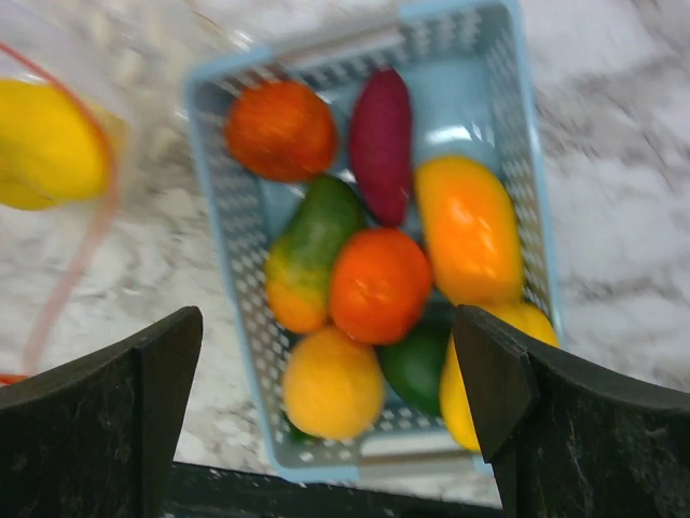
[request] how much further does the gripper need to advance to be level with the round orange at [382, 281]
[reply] 3.2in.
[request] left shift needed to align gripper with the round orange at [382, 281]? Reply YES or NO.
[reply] NO
